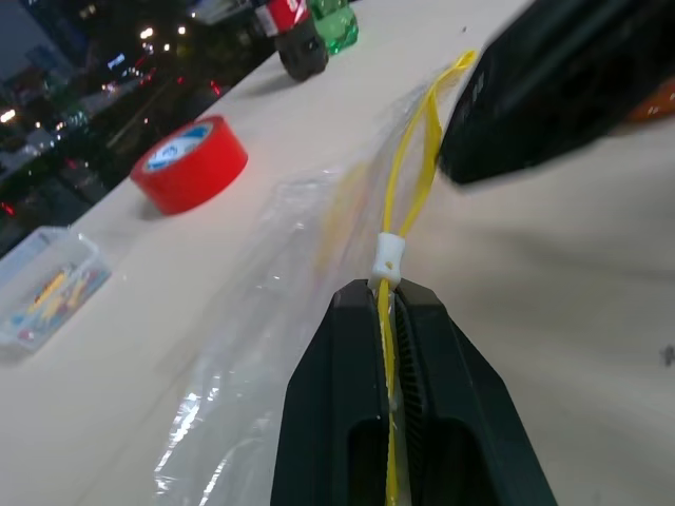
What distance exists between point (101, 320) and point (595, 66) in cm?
34.3

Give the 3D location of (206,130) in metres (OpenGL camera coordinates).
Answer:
(-0.128, 0.125, -0.406)

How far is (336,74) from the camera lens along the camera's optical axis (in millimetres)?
468

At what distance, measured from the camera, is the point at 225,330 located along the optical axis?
23.9 centimetres

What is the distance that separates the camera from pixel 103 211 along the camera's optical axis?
508mm

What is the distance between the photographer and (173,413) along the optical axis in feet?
0.690

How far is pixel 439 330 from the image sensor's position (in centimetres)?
7.2

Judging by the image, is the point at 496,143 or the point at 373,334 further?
the point at 496,143

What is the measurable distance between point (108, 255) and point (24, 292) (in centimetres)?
8.6

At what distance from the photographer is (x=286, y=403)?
0.064 meters

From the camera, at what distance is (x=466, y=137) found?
0.096m

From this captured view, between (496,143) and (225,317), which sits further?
(225,317)

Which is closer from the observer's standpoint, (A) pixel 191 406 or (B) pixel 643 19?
(B) pixel 643 19

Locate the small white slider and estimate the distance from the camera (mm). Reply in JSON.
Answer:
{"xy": [389, 254], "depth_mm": 93}

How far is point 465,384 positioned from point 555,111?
58mm

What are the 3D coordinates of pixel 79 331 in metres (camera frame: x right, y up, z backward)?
(-0.200, -0.057, -0.322)

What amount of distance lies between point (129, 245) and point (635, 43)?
0.415 meters

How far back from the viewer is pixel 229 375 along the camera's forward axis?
0.212 meters
